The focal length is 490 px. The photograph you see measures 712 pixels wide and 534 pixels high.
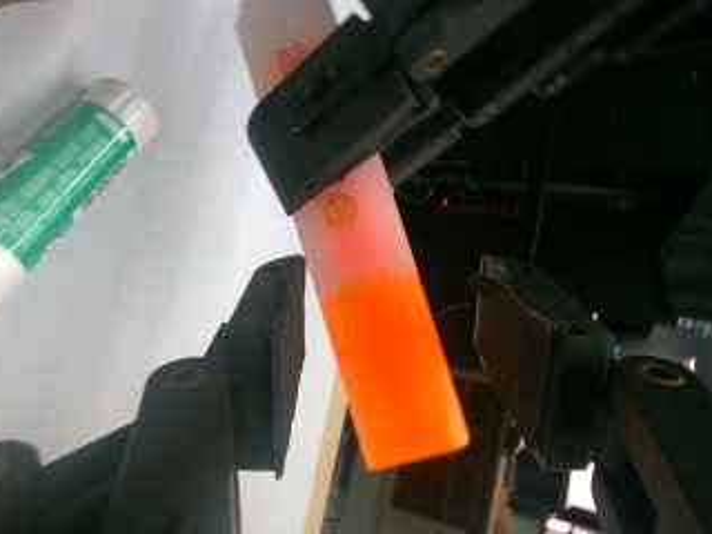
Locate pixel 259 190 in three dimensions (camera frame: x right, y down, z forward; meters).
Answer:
(-0.055, -0.044, 0.276)

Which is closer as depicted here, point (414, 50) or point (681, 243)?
point (414, 50)

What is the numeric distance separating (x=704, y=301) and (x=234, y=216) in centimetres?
235.5

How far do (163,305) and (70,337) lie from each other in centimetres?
4.6

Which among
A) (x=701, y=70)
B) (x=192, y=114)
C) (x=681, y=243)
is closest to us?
(x=192, y=114)

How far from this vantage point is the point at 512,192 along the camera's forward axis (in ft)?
5.749

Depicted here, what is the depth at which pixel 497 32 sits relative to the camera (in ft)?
0.383

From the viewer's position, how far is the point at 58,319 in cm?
17.3

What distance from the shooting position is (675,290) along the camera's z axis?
6.759 ft

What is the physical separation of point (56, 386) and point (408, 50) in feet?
0.561

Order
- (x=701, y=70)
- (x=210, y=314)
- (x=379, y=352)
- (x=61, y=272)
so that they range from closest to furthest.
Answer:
(x=379, y=352)
(x=61, y=272)
(x=210, y=314)
(x=701, y=70)

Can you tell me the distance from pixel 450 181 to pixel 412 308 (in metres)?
1.762

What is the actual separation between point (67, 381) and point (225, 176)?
12.0 centimetres

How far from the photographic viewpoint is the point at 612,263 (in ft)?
5.761

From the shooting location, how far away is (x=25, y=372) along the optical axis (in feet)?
0.540

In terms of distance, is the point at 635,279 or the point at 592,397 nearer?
the point at 592,397

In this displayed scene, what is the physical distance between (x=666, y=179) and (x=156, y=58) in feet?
5.944

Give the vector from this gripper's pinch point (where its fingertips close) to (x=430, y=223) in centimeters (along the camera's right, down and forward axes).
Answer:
(27.9, -17.4, 176.0)

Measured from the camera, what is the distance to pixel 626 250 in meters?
1.766

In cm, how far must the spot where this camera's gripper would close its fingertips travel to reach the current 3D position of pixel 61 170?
10.7

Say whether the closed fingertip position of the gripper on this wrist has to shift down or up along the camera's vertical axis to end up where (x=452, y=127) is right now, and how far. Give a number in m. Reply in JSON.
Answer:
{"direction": "up", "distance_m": 0.040}

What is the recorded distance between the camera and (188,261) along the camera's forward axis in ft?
0.756

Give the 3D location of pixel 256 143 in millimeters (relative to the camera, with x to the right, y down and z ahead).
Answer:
(-22, -27, 105)

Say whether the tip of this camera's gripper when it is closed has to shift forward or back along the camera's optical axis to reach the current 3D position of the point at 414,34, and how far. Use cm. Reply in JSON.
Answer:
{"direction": "back", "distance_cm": 3.1}

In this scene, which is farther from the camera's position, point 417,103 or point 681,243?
point 681,243

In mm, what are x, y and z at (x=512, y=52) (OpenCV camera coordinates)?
(37, -51, 115)

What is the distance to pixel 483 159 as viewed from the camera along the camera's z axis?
1.581 metres
